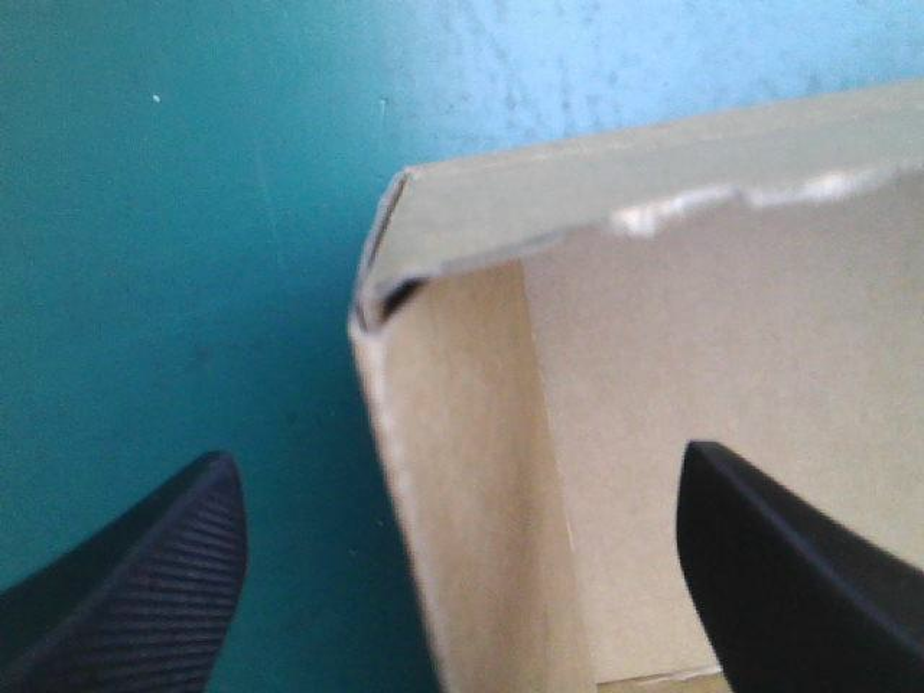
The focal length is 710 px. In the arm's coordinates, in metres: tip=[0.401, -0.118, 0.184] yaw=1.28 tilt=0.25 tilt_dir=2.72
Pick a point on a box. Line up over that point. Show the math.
Box: at (579, 306)
Where the gripper would land: (449, 372)
Error right in the image ~ 0.041 m
Error up in the image ~ 0.020 m
Image right, in the arm's axes = (cos(yaw), sin(yaw)) = (cos(1.28), sin(1.28)) = (0.287, 0.958)
Image up, in the arm's axes = (-sin(yaw), cos(yaw)) = (-0.958, 0.287)
Move = error right * image right + error up * image up = 0.041 * (0.287, 0.958) + 0.020 * (-0.958, 0.287) = (-0.007, 0.045) m
New position = tip + move = (0.401, -0.118) + (-0.007, 0.045) = (0.394, -0.073) m
Distance to move = sqrt((-0.007)**2 + 0.045**2) = 0.046 m
Already lined up (within 0.02 m)? 0.046 >= 0.02, so no
